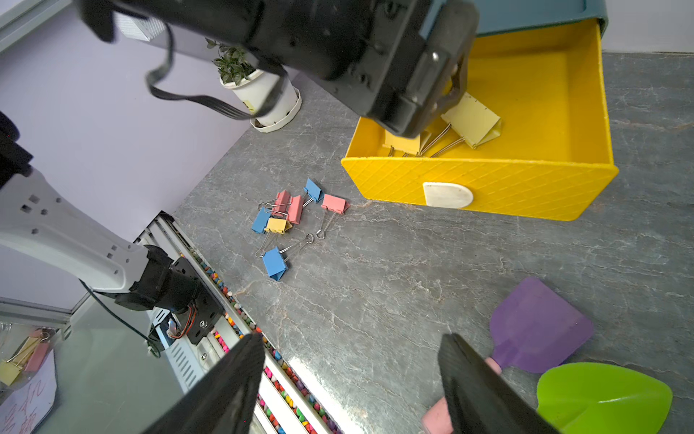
### Tell me the horizontal and vertical moves to align the end effector with the green shovel at pixel (600, 398). Use m. Leave out the unit. Count right and up as positive.
(+0.243, -0.169)

### Looking at this frame, should the TCP go left to align with the blue clip at pixel (274, 263)?
Yes.

### For alignment with the purple shovel at pixel (536, 326), is a rightward move of the end effector required?
Yes.

### Which side of the fingers is the pink clip at pixel (335, 203) on, and how far over? Use m. Leave out the unit. Positive means right.
-0.028

### Forward distance along the approach axis, fingertips to the green shovel at pixel (600, 398)? Use m. Leave out the unit.
0.074

